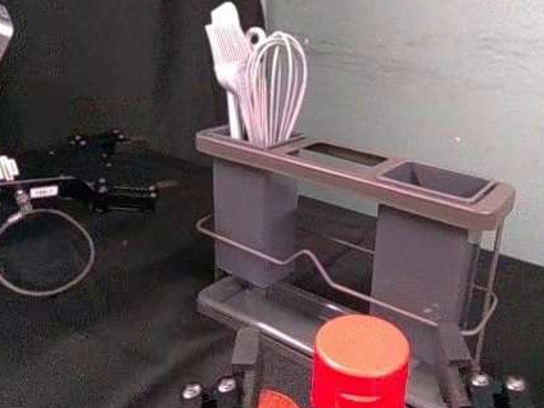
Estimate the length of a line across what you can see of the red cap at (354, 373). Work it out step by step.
Physical size ~ 2.7 cm
Endpoints: (313, 371), (407, 377)
Size in pixels = sqrt((407 - 313)**2 + (377 - 371)**2) = 94 px
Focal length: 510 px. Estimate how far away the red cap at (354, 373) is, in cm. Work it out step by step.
Distance = focal length * physical size / size in pixels = 510 * 2.7 / 94 = 14.6 cm
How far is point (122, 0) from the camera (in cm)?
87.1
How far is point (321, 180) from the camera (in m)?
0.337
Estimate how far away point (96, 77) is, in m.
0.877
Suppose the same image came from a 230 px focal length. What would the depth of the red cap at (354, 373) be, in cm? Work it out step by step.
Distance = focal length * physical size / size in pixels = 230 * 2.7 / 94 = 6.6 cm
